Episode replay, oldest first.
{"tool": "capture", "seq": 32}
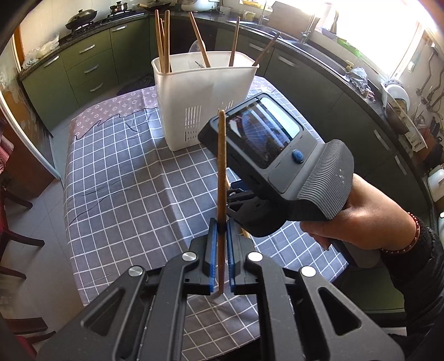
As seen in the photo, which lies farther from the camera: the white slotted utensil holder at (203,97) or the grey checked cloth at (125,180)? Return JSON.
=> {"answer": "grey checked cloth"}
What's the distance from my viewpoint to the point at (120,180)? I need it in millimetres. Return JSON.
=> {"answer_mm": 258}
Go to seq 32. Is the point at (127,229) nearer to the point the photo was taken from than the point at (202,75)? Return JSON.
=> {"answer": false}
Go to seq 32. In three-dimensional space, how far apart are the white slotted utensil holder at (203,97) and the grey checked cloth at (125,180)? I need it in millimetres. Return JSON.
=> {"answer_mm": 186}
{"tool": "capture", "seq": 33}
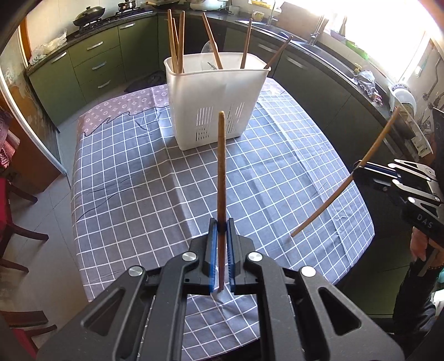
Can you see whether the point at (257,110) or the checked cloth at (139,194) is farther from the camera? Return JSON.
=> {"answer": "point at (257,110)"}
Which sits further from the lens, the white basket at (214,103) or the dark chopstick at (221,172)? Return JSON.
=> {"answer": "white basket"}
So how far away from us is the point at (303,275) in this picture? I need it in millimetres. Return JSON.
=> {"answer_mm": 65}
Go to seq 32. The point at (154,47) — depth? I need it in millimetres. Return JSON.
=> {"answer_mm": 1210}
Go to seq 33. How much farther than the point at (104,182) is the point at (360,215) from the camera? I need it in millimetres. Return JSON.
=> {"answer_mm": 45}
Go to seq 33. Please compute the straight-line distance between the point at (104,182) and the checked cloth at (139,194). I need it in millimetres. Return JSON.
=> {"answer_mm": 76}
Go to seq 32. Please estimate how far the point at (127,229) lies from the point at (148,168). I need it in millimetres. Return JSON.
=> {"answer_mm": 109}
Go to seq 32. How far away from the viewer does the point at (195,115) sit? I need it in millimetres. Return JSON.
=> {"answer_mm": 243}
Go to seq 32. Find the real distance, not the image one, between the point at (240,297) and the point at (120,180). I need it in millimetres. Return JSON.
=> {"answer_mm": 268}
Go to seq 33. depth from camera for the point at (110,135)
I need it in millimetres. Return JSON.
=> {"answer_mm": 301}
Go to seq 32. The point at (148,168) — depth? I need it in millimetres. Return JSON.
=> {"answer_mm": 277}
